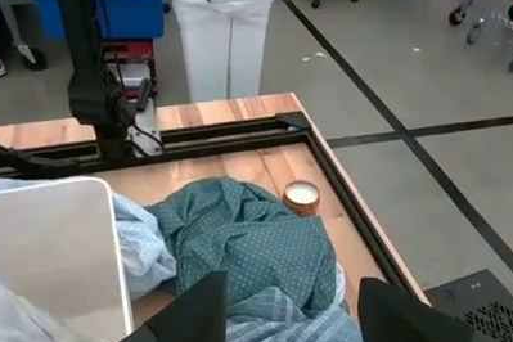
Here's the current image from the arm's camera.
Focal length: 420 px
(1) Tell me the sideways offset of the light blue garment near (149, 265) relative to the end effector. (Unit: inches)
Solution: To line the gripper up with the light blue garment near (149, 265), it needs to move 5.5 in to the left.
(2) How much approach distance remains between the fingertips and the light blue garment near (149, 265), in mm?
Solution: In the pointing direction, the distance still to close between the jaws and the light blue garment near (149, 265) is 358 mm.
